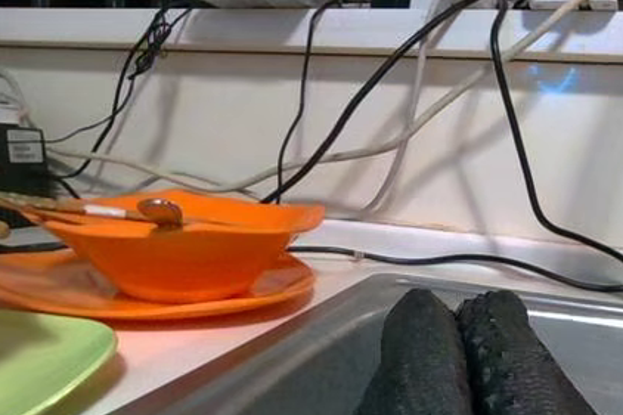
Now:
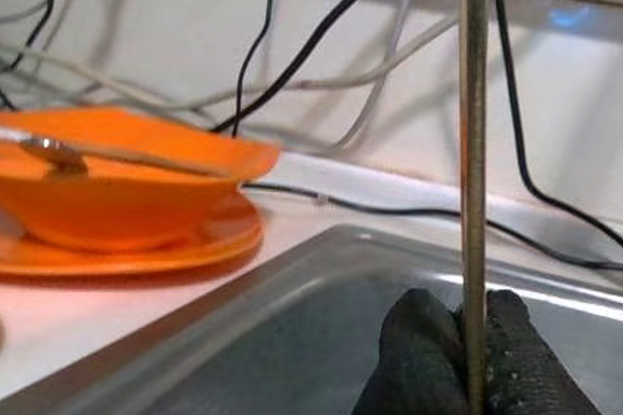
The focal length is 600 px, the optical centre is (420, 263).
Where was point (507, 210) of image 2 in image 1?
[526, 249]
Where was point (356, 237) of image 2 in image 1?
[394, 281]
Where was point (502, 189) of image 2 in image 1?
[520, 232]
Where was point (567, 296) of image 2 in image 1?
[588, 313]
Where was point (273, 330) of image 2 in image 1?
[335, 355]
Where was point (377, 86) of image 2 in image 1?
[399, 151]
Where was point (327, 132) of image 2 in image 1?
[358, 197]
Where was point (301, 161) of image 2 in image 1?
[338, 225]
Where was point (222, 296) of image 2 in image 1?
[291, 326]
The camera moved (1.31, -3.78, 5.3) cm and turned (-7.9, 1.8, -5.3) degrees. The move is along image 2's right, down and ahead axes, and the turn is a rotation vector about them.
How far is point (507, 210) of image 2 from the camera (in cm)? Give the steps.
Same point in image 1: (526, 249)
Lens distortion: small
Without the rotation = (526, 249) rotated by (7.9, -1.8, 5.3) degrees = (512, 175)
Shift in y = 175 - 210 = -35 px
Pixels from centre = 175 - 263 = -88 px
Depth = (focal length * move down - pixels from centre * move ahead) / shift = (600 * (-3.78) - (-88) * 5.3) / (-35) = (-2268 - (-466.4)) / (-35) = -1801.6 / (-35) = 51.5 cm
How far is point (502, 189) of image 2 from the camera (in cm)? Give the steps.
Same point in image 1: (520, 232)
Lens distortion: small
Without the rotation = (520, 232) rotated by (7.9, -1.8, 5.3) degrees = (508, 157)
Shift in y = 157 - 189 = -32 px
Pixels from centre = 157 - 263 = -106 px
Depth = (focal length * move down - pixels from centre * move ahead) / shift = (600 * (-3.78) - (-106) * 5.3) / (-32) = (-2268 - (-561.8)) / (-32) = -1706.2 / (-32) = 53.3 cm
